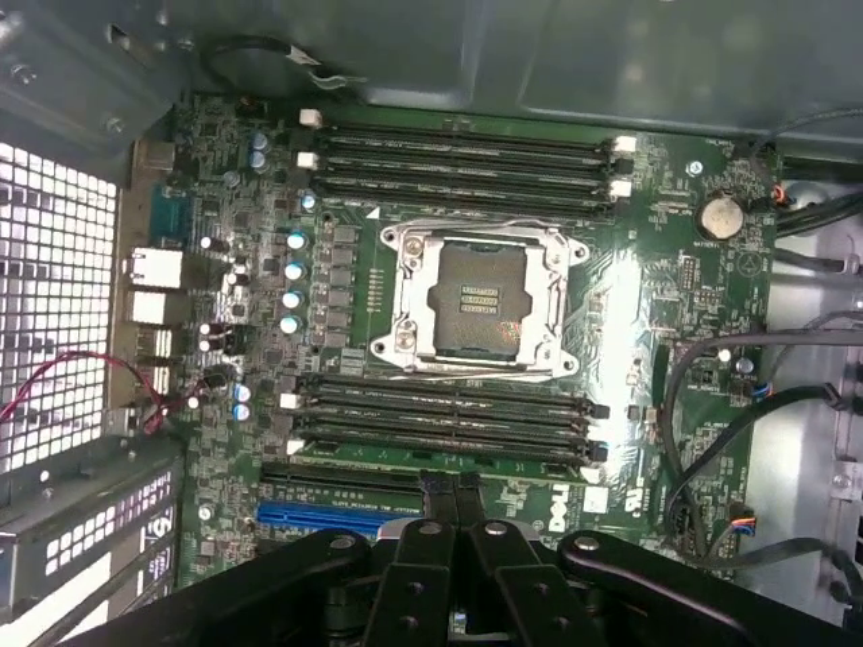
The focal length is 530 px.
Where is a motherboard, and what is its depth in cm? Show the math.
Position in the image: (436, 290)
Edges: (147, 337), (668, 369)
Span in the image = √((668 - 147)² + (369 - 337)²) = 522 px
Physical span ≈ 25.6 cm
Depth = focal length · physical span / span in the image = 530 · 25.6 / 522 = 26.0 cm
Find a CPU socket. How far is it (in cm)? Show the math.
Position in the image: (480, 289)
Edges: (394, 294), (565, 302)
Span in the image = √((565 - 394)² + (302 - 294)²) = 171 px
Physical span ≈ 8.4 cm
Depth = focal length · physical span / span in the image = 530 · 8.4 / 171 = 26.0 cm
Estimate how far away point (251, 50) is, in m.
0.214
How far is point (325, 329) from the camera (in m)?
0.268
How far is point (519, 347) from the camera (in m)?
0.262
